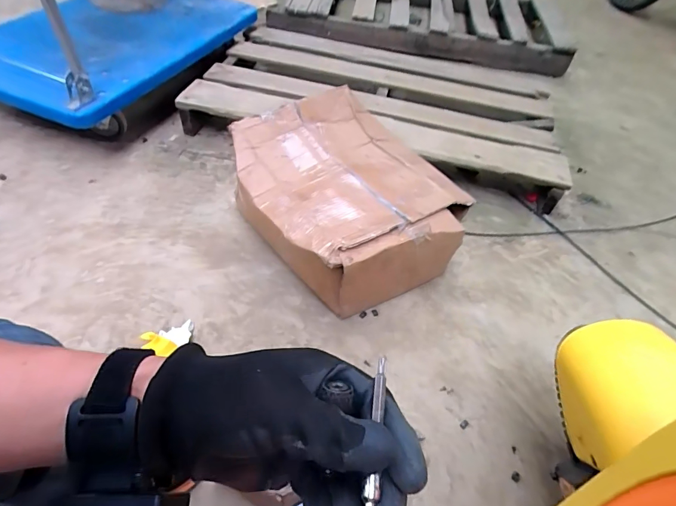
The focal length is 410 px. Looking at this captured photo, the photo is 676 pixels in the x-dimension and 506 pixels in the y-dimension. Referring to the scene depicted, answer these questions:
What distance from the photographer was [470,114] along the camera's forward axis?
133.4 centimetres

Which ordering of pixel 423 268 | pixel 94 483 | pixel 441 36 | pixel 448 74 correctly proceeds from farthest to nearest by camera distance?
pixel 441 36 → pixel 448 74 → pixel 423 268 → pixel 94 483

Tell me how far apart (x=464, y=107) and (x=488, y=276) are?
0.651 metres

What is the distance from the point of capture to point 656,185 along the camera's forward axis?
4.247 feet

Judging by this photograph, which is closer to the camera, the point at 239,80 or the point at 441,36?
the point at 239,80

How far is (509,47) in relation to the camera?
5.503ft

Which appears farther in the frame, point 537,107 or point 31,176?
point 537,107

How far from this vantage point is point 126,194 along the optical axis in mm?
1070

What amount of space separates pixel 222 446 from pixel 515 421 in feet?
2.419

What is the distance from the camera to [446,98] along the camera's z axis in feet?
4.565

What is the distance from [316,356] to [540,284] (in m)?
0.912

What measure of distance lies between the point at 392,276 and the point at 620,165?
996mm

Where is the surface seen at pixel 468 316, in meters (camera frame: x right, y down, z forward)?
(0.293, 0.143, 0.928)

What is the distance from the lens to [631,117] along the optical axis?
1575 mm

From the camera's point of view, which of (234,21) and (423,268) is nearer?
(423,268)

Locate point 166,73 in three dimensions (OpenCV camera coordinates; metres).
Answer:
(-0.518, -0.543, 1.251)

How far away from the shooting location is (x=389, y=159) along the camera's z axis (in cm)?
95.3

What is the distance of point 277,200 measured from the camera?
0.834m

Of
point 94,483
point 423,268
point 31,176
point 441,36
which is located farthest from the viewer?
point 441,36

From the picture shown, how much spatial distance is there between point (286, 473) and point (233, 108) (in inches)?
45.23

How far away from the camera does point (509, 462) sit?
733 millimetres

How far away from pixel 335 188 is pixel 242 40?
0.929m

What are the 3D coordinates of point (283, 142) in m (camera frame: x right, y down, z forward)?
(-0.122, -0.248, 0.924)
